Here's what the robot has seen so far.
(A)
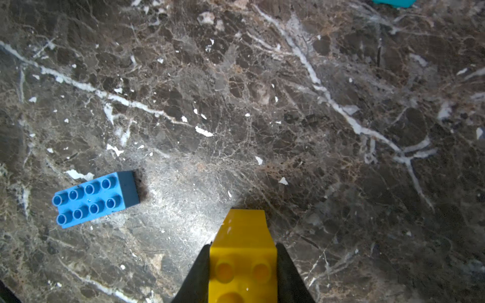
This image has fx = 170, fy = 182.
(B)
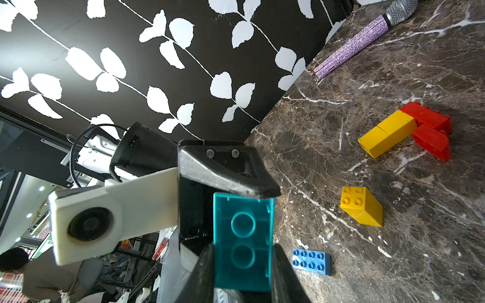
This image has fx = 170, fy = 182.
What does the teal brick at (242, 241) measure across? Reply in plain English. Side to side, the width of the teal brick at (242, 241) is about 3.1 centimetres.
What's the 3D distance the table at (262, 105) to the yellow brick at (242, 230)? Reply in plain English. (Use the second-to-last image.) The yellow brick at (242, 230) lies at a distance from the table at (262, 105) of about 10.3 centimetres.
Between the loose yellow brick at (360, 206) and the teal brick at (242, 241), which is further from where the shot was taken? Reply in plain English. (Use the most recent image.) Depth comparison of the teal brick at (242, 241) and the loose yellow brick at (360, 206): the farther is the loose yellow brick.
